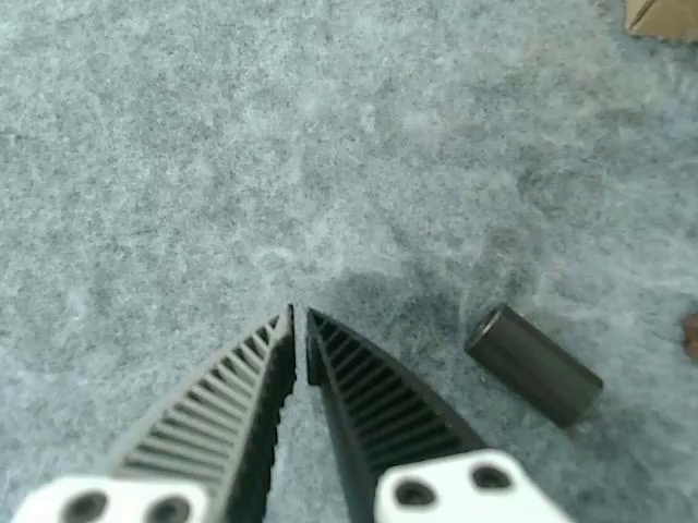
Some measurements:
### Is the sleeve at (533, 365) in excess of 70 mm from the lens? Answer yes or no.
yes

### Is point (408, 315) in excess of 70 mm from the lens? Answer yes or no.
yes

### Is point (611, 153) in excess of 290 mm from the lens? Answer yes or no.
no

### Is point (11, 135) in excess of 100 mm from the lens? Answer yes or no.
yes

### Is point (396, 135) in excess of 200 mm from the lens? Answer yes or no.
no

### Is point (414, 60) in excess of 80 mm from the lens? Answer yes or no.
yes

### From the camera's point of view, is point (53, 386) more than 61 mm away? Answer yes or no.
yes

